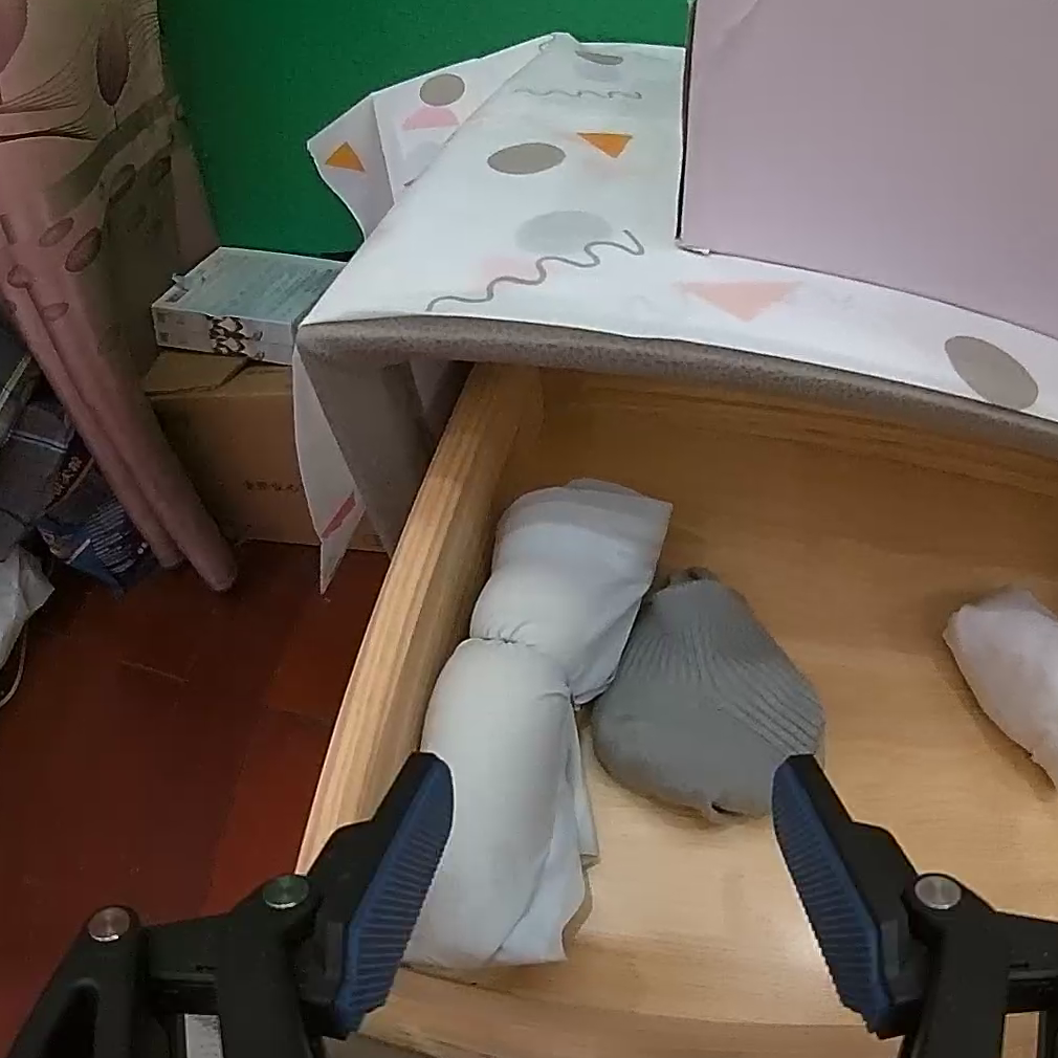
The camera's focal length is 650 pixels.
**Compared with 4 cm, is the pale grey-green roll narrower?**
no

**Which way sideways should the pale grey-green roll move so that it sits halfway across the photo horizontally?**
left

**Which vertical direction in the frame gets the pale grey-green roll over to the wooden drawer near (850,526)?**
up

